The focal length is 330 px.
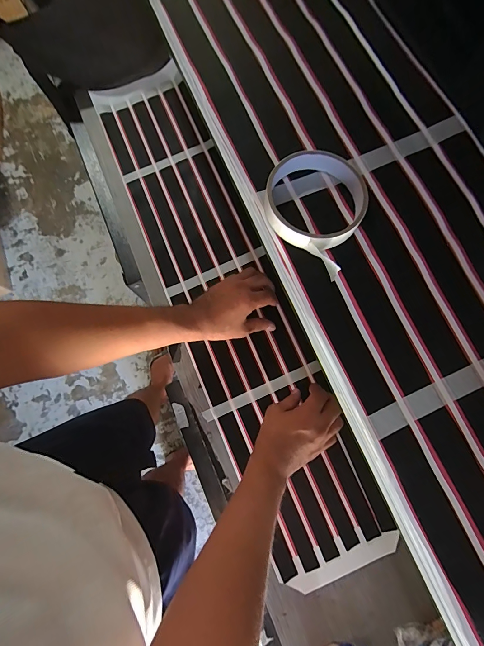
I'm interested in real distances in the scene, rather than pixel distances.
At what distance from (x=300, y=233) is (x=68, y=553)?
352 millimetres

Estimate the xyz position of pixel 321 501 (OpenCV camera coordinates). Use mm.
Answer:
(129, 289, 525)

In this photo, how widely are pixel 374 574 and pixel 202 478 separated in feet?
0.96

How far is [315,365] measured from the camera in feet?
1.79

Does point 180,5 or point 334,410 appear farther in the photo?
point 334,410

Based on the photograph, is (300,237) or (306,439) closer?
(300,237)

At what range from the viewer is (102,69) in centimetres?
70.8

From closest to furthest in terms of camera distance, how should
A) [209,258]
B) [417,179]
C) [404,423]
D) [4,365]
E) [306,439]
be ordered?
[404,423], [417,179], [4,365], [306,439], [209,258]

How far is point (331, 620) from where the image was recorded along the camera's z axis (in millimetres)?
472

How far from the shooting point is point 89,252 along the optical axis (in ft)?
5.01

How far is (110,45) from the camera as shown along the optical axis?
2.234 ft

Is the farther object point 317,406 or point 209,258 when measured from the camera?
point 209,258

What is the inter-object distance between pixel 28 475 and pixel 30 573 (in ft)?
0.25

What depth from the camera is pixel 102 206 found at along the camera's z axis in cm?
67.6

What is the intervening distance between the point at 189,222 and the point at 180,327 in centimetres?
27.6

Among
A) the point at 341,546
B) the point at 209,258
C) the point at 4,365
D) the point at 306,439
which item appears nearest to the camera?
the point at 4,365

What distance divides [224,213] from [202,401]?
1.168ft

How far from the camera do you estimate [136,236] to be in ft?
2.15

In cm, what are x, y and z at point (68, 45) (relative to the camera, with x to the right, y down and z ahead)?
(-34.1, -54.8, 65.7)

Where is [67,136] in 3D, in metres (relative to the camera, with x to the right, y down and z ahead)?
(-0.893, -0.956, 1.706)

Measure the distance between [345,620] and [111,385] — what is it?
116.0 cm

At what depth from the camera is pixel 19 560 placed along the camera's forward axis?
0.26 metres

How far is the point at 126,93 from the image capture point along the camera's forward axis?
70.3cm
